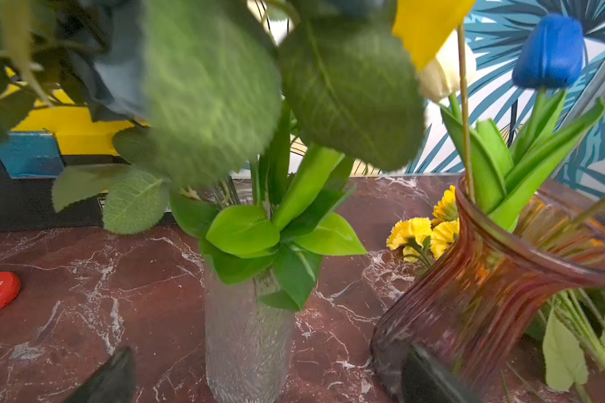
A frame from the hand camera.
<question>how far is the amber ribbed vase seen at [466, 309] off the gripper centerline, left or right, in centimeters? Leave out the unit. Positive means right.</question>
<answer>+15.0</answer>
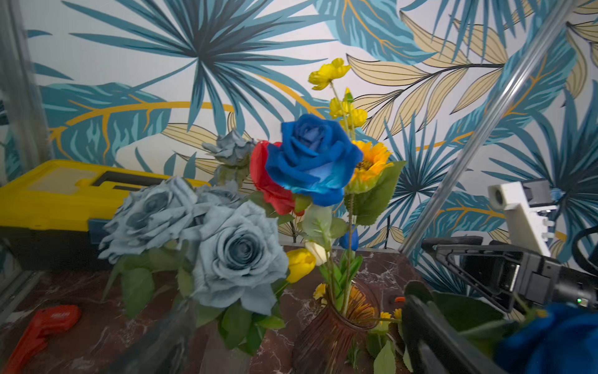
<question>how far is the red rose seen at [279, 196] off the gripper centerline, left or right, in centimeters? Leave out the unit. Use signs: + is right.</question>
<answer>-2.1</answer>
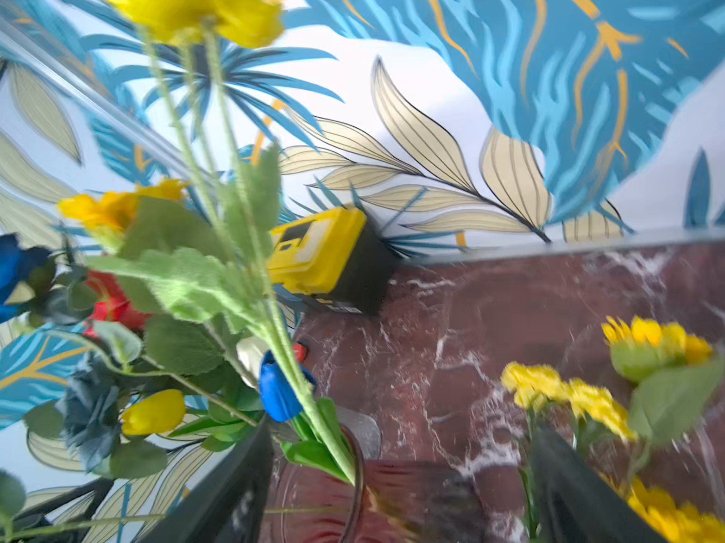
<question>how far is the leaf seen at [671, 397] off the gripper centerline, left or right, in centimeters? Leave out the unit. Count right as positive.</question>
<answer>+22.2</answer>
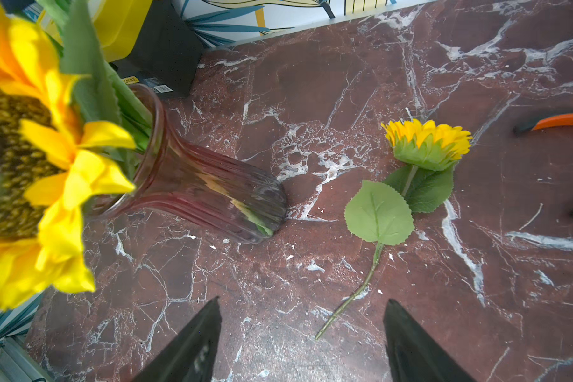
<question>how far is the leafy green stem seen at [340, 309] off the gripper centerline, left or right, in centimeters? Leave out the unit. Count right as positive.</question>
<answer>+4.8</answer>
